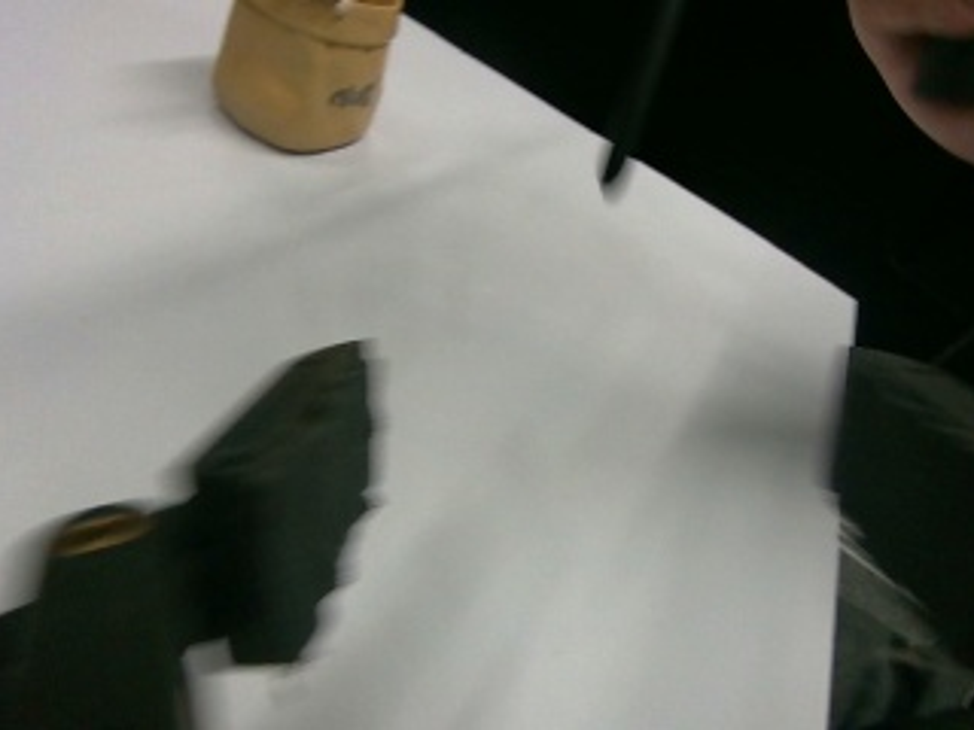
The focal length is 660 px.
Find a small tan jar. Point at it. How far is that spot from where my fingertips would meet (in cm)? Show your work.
Where the fingertips would meet: pixel (598, 409), depth ≈ 11.4 cm
Small tan jar: pixel (305, 71), depth ≈ 31.4 cm
Forward = object depth - fingertip depth = 31.4 - 11.4 = 20.0 cm
Right of the fingertips ≈ -12.2 cm
Down from the fingertips ≈ -14.8 cm
Total distance = sqrt(forward^2 + right^2 + down^2) = sqrt(20.0^2 + (-12.2)^2 + (-14.8)^2) = 27.7 cm
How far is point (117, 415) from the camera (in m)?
0.199
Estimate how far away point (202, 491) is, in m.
0.064
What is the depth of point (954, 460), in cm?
7.5
